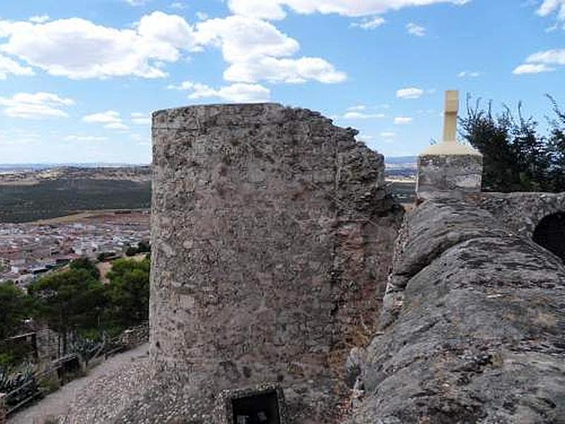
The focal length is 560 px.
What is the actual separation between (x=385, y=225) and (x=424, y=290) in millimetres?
3949

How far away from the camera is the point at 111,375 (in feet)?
34.8

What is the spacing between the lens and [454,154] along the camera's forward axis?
242 inches

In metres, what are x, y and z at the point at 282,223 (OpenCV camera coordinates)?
(0.00, 0.13, 6.29)

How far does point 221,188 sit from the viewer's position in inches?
249

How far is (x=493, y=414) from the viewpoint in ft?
4.01

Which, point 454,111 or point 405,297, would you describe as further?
point 454,111

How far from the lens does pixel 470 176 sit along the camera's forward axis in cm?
618

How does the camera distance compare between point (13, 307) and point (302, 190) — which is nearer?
point (302, 190)

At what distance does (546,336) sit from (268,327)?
496 centimetres

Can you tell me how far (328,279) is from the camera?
634cm

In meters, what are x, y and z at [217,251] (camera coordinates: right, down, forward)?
(-0.74, 0.45, 6.34)

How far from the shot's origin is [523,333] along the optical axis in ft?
5.31

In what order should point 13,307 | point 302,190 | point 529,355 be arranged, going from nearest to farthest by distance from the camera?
1. point 529,355
2. point 302,190
3. point 13,307

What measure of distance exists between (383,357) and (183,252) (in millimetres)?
4838

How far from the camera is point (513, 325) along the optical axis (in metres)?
1.67

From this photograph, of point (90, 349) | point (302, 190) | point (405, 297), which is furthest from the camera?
point (90, 349)

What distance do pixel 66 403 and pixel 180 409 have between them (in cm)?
751

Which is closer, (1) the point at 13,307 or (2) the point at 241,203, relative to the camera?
(2) the point at 241,203

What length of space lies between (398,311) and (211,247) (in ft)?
13.3

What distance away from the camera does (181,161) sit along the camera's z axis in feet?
21.3

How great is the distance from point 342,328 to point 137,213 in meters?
69.9

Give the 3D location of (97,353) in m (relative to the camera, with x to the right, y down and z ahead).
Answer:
(-5.92, 4.52, 17.80)
